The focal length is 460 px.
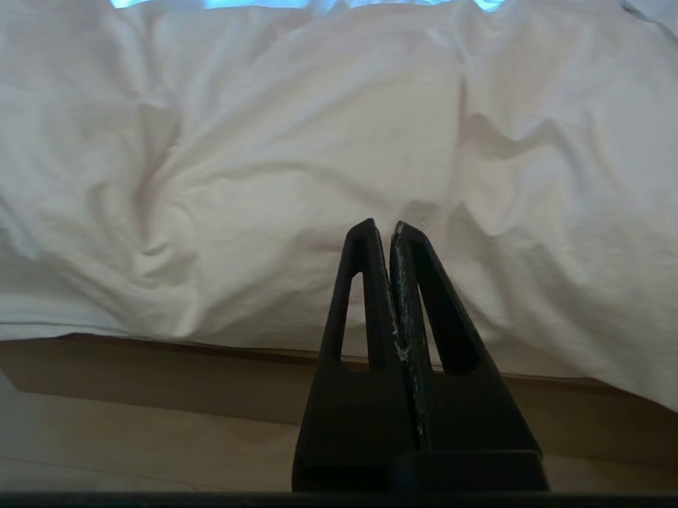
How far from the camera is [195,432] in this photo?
33.20 inches

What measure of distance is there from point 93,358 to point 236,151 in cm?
56.0

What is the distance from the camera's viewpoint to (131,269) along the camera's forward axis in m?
0.34

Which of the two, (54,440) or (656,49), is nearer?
(656,49)

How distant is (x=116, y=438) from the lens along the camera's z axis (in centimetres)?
84.5

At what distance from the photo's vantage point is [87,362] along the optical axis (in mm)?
784

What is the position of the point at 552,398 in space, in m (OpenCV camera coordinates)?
(0.288, 0.196, 0.602)

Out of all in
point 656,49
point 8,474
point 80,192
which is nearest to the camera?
point 80,192

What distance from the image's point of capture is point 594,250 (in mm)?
367

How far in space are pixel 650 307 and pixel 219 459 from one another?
2.359ft

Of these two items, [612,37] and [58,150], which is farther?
[612,37]

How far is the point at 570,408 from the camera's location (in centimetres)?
62.2

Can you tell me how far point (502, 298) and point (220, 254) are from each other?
25.3 cm

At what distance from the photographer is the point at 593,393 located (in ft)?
1.86

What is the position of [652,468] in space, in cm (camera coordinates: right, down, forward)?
(50.9, 34.8, 71.3)

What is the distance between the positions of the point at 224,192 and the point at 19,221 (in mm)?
139

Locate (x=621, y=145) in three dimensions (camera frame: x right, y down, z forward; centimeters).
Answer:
(24.1, -9.3, 37.9)

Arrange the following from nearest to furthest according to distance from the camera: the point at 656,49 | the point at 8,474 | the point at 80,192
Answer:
the point at 80,192
the point at 656,49
the point at 8,474

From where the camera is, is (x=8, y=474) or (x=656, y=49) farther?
(x=8, y=474)

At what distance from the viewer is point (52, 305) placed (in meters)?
0.63

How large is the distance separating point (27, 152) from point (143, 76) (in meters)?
0.18

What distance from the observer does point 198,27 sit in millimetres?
588

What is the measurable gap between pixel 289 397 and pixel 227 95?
0.49m
